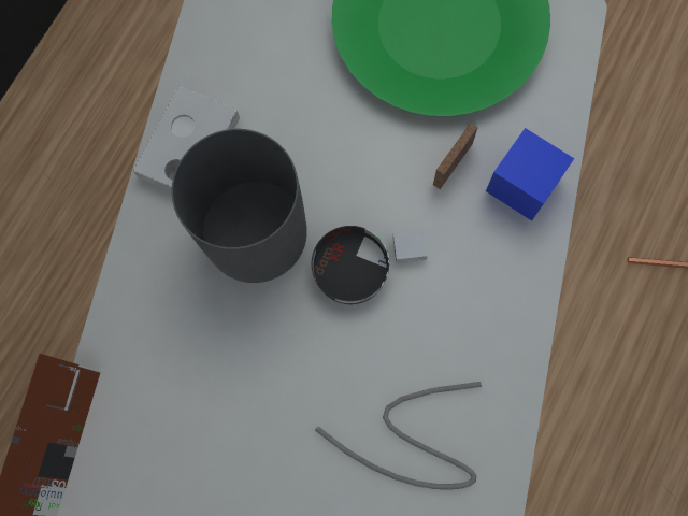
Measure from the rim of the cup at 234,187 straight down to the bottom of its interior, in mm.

114 millimeters

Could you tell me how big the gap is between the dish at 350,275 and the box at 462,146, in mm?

75 millimeters

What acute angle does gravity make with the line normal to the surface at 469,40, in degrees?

0°

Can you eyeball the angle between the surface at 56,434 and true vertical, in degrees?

26°

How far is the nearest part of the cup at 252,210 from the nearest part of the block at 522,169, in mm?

167 millimeters

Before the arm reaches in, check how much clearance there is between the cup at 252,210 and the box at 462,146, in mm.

121 millimeters

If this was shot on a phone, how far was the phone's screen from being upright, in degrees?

75°

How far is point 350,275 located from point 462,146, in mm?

151 millimeters

